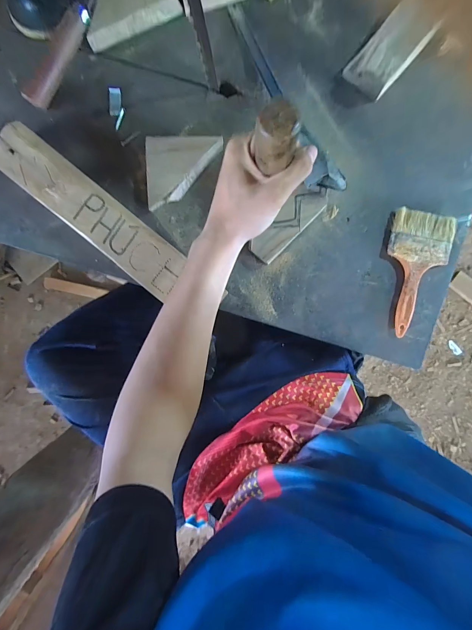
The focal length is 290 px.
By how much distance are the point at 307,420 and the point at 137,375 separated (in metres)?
0.260

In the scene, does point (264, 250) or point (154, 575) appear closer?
point (154, 575)

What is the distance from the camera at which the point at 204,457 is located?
43.6 cm

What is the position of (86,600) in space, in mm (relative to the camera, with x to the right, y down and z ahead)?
(-101, 193, 194)

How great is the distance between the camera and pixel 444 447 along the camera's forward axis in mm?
1212

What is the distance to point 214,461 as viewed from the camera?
0.432 meters

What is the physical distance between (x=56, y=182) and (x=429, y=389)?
1.441 meters

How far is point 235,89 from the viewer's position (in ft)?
1.465

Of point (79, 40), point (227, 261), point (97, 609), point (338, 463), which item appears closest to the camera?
point (97, 609)

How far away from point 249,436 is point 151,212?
1.225 ft

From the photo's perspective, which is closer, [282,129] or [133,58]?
[282,129]

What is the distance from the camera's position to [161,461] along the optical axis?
0.280 metres

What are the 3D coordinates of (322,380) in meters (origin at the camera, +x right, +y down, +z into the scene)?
(0.140, 0.105, 0.461)

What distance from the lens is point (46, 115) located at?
0.438 m

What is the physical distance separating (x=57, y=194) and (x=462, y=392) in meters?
1.549

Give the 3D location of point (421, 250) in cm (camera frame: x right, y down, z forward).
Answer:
(28.2, -9.7, 43.6)

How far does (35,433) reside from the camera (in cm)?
123.1

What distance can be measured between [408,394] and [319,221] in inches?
42.84

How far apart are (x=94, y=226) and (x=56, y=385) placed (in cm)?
25.5

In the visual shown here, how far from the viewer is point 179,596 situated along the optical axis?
0.209 m

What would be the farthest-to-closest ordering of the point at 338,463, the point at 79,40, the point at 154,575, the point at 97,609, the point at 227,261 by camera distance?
1. the point at 79,40
2. the point at 338,463
3. the point at 227,261
4. the point at 154,575
5. the point at 97,609

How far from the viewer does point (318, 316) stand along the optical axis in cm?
45.5

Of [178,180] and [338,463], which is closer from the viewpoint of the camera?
[338,463]
